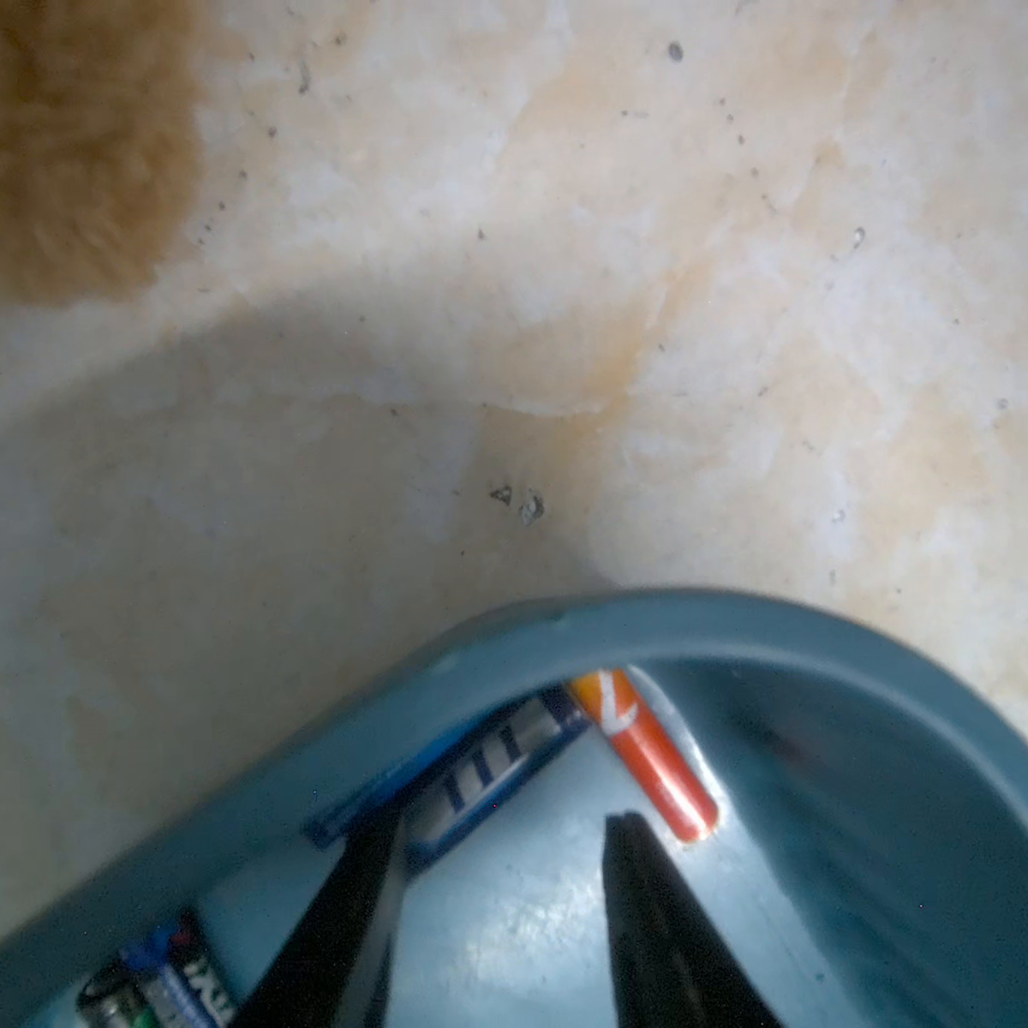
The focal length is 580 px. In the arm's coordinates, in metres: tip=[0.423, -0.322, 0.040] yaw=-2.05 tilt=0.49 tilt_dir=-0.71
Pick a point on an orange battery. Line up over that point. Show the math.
Orange battery: pixel (648, 760)
Spot straight below the gripper: (514, 804)
Offset right in the picture: about 0.026 m
Offset up in the picture: about 0.007 m
Picture right, in the arm's axes = (cos(yaw), sin(yaw)) = (cos(-2.05), sin(-2.05)) = (-0.461, -0.887)
Picture up, in the arm's axes = (-sin(yaw), cos(yaw)) = (0.887, -0.461)
Move = offset right * picture right + offset up * picture up = 0.026 * (-0.461, -0.887) + 0.007 * (0.887, -0.461) = (-0.006, -0.026) m
Target = tip + move = (0.423, -0.322) + (-0.006, -0.026) = (0.417, -0.348) m
Length of the move = sqrt((-0.006)^2 + (-0.026)^2) = 0.027 m
Lined up before the move (within 0.02 m)? 0.027 >= 0.02, so no
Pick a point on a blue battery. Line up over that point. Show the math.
Blue battery: pixel (503, 767)
Spot straight below the gripper: (514, 804)
Offset right in the picture: about -0.002 m
Offset up in the picture: about 0.008 m
Picture right, in the arm's axes = (cos(yaw), sin(yaw)) = (cos(-2.05), sin(-2.05)) = (-0.461, -0.887)
Picture up, in the arm's axes = (-sin(yaw), cos(yaw)) = (0.887, -0.461)
Move = offset right * picture right + offset up * picture up = -0.002 * (-0.461, -0.887) + 0.008 * (0.887, -0.461) = (0.008, -0.002) m
Target = tip + move = (0.423, -0.322) + (0.008, -0.002) = (0.431, -0.324) m
Length of the move = sqrt(0.008^2 + (-0.002)^2) = 0.008 m
Lined up before the move (within 0.02 m)? 0.008 < 0.02, so yes
